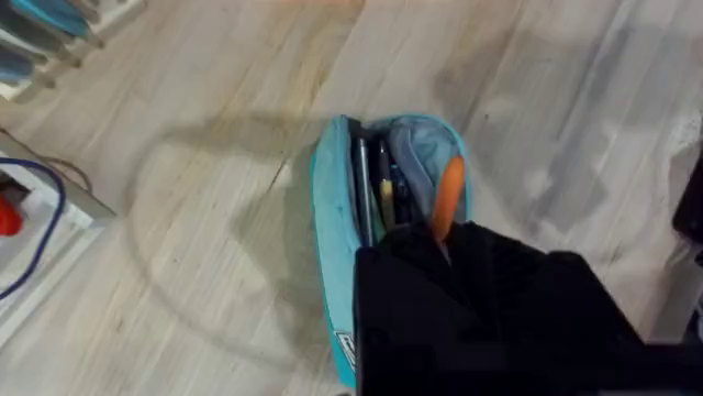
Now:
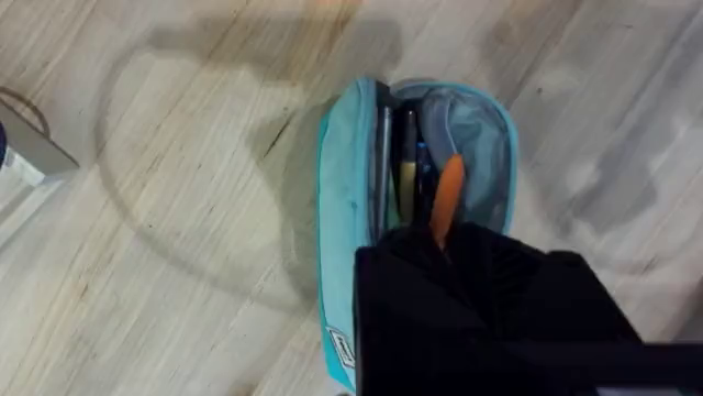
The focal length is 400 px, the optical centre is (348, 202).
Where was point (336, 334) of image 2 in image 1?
[343, 335]
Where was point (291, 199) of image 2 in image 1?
[292, 226]
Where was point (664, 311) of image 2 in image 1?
[640, 297]
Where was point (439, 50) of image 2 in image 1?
[399, 94]
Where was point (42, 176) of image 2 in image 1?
[91, 220]
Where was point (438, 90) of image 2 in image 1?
[400, 120]
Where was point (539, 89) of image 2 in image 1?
[486, 115]
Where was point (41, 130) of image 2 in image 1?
[85, 188]
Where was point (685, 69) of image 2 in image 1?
[603, 88]
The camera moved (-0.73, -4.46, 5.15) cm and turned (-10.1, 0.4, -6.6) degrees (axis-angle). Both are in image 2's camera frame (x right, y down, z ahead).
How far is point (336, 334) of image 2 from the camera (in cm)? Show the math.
Same point in image 1: (343, 335)
Lens distortion: small
With the camera's turn undone = (343, 335) rotated by (10.1, -0.4, 6.6) degrees = (330, 259)
Disparity in y = 259 - 334 = -75 px
Pixels from centre = 259 - 202 = 57 px
Depth = (focal length * move down - pixels from centre * move ahead) / disparity = (400 * (-4.46) - 57 * 5.15) / (-75) = (-1784 - 293.55) / (-75) = -2077.55 / (-75) = 27.7 cm
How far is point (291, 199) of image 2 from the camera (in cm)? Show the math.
Same point in image 1: (292, 226)
Lens distortion: small
With the camera's turn undone = (292, 226) rotated by (10.1, -0.4, 6.6) degrees = (290, 149)
Disparity in y = 149 - 199 = -50 px
Pixels from centre = 149 - 202 = -53 px
Depth = (focal length * move down - pixels from centre * move ahead) / disparity = (400 * (-4.46) - (-53) * 5.15) / (-50) = (-1784 - (-272.95)) / (-50) = -1511.05 / (-50) = 30.2 cm
